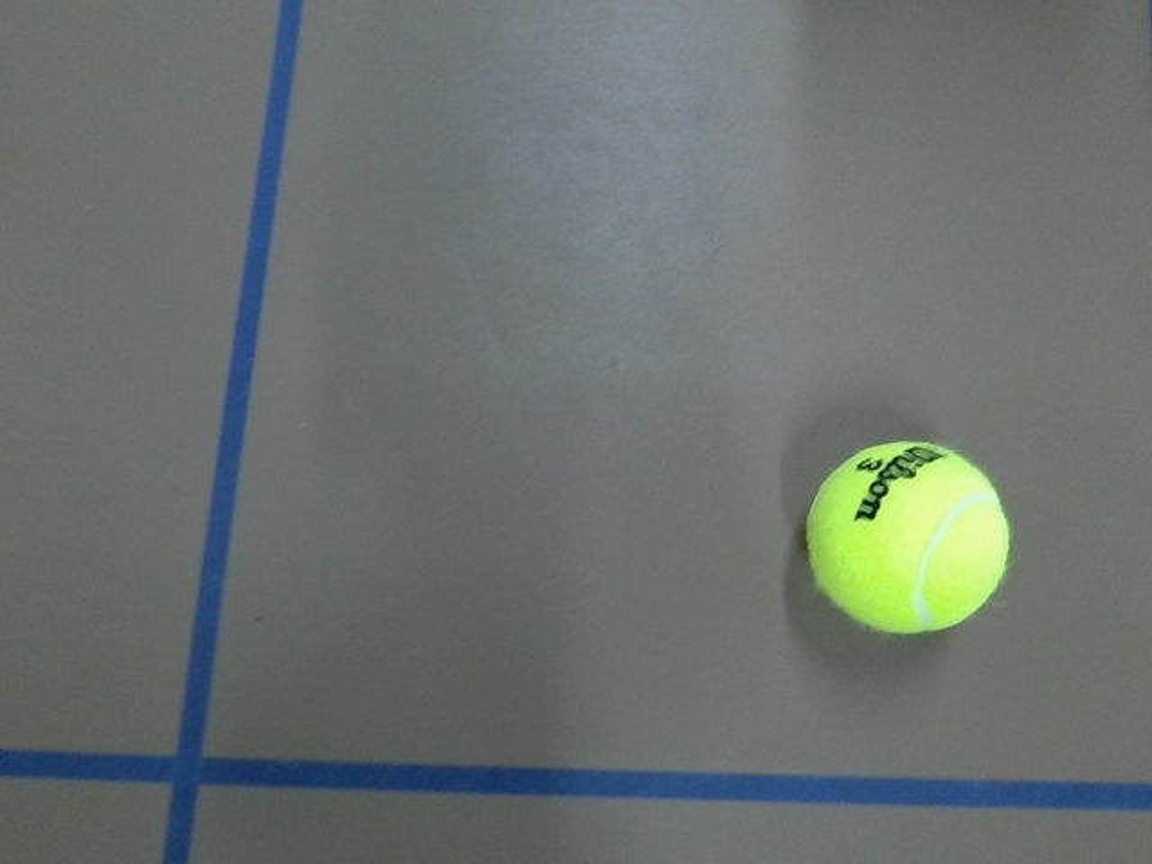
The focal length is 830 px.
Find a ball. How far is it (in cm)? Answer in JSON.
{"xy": [906, 521], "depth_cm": 27.9}
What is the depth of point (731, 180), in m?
0.37
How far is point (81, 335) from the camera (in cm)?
34.9
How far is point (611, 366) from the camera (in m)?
0.35
